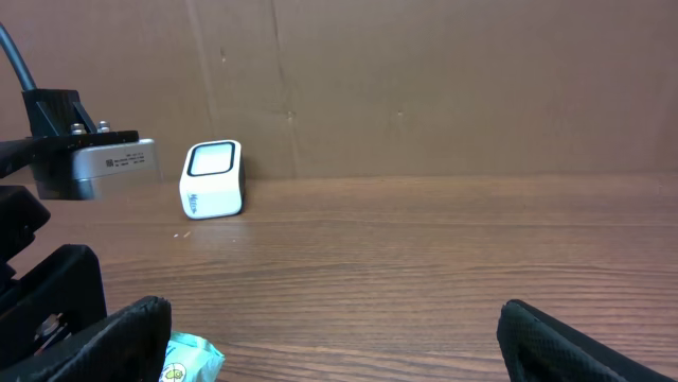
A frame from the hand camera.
(1) To point the jaws dead-on at the teal packet at pixel (194, 360), how much should they move horizontally and vertically in the gripper frame, in centimetres?
Solution: left 7.4 cm and down 8.4 cm
(2) Report the distance the teal packet at pixel (194, 360) lies ahead of the fingertips along the gripper's heading. Report lengths in centimetres.
Solution: ~5.3 cm
